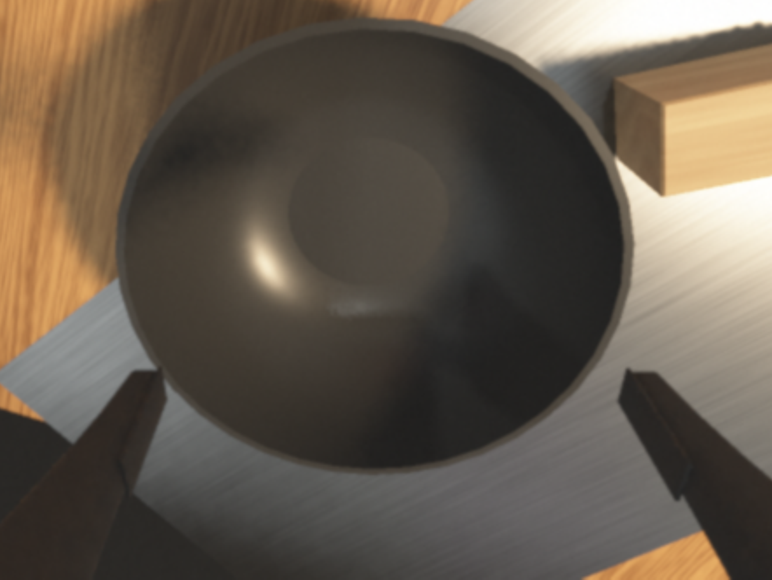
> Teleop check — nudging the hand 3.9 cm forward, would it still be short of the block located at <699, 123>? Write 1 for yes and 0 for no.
1
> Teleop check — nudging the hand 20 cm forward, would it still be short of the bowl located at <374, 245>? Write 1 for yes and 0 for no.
0
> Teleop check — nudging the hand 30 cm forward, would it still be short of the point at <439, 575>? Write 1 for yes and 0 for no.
0
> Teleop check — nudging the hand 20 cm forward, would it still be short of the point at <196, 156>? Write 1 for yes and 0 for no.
0
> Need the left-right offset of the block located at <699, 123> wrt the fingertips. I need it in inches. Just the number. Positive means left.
-4.0
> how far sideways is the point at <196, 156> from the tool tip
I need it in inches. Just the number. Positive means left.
2.5
